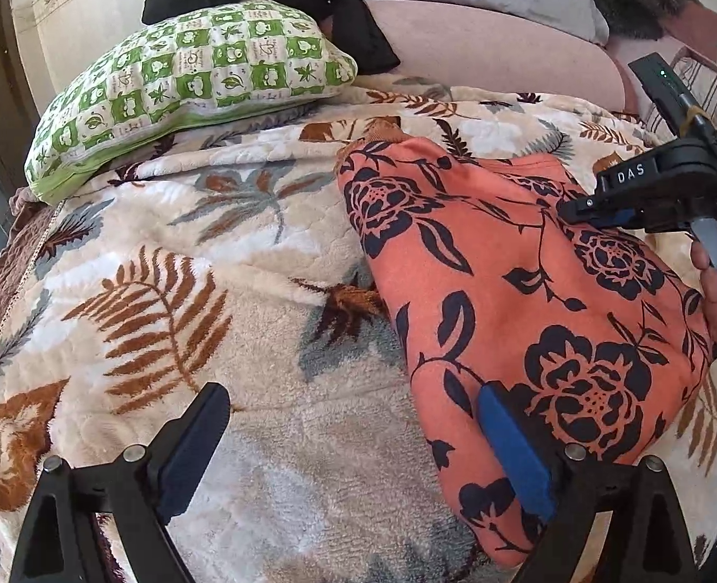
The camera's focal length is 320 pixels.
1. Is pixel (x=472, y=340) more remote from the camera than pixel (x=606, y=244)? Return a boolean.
false
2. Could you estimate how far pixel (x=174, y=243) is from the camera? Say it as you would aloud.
twenty-five centimetres
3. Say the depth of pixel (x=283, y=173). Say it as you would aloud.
thirty-one centimetres
